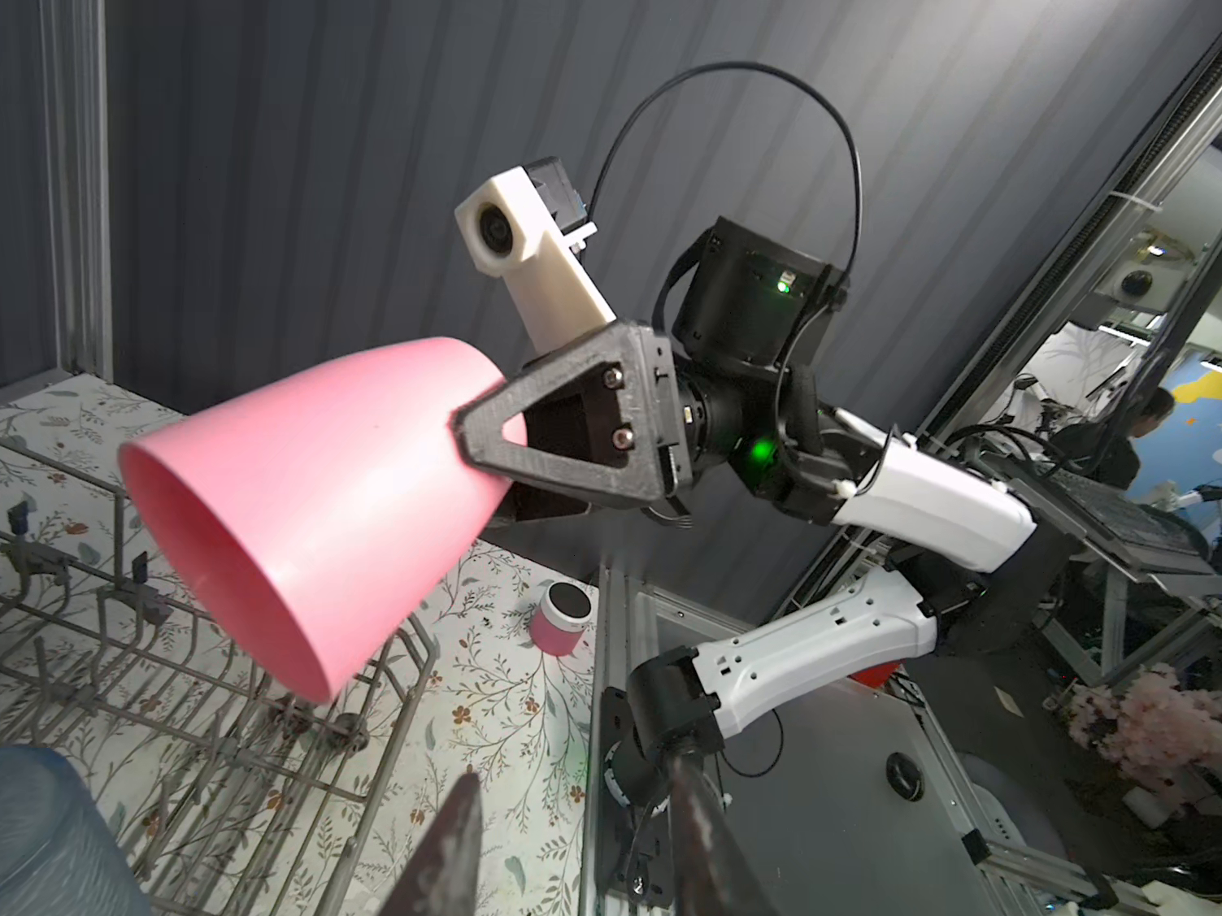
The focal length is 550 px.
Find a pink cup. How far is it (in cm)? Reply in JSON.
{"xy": [311, 499], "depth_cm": 13.2}
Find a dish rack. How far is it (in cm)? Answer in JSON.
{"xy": [241, 821], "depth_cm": 39.4}
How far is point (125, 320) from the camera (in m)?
0.69
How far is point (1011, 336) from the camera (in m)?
0.60
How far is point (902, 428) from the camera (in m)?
0.68
